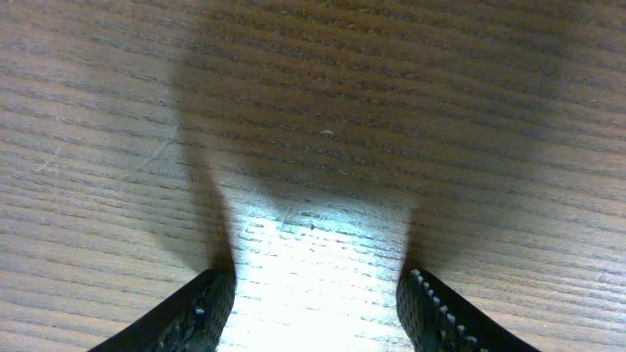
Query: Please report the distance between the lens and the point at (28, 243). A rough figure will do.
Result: 9 cm
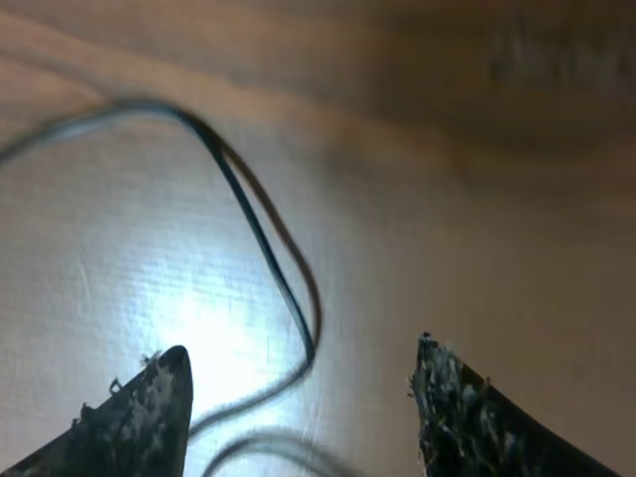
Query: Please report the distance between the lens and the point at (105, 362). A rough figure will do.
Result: 18 cm
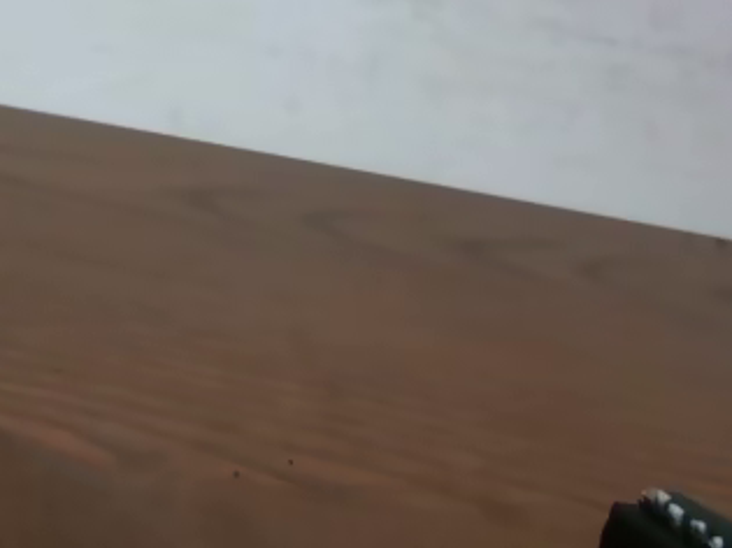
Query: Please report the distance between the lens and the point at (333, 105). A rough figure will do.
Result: 59 cm
